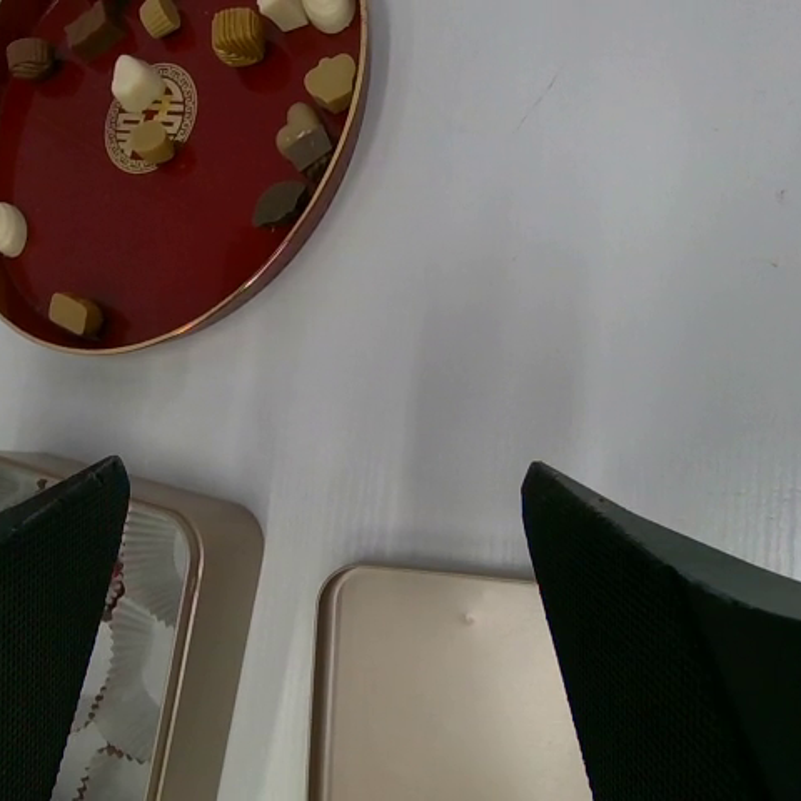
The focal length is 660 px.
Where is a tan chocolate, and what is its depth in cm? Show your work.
Location: (329, 82)
Edge pixels: (315, 101), (355, 66)
Size in pixels = √((355 − 315)² + (101 − 66)²) = 53 px
Actual size ≈ 2.6 cm
Distance = focal length × actual size ÷ size in pixels = 660 × 2.6 ÷ 53 = 32.4 cm
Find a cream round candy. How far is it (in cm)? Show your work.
Location: (4, 221)
Edge pixels: (5, 204), (5, 254)
Size in pixels = 254 − 204 = 50 px
Actual size ≈ 3.4 cm
Distance = focal length × actual size ÷ size in pixels = 660 × 3.4 ÷ 50 = 44.9 cm
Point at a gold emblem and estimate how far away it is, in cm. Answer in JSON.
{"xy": [174, 109], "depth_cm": 39.0}
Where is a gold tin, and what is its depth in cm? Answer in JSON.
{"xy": [222, 533], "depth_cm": 30.6}
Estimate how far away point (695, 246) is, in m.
0.27
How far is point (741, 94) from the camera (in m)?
0.27
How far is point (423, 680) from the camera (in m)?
0.29
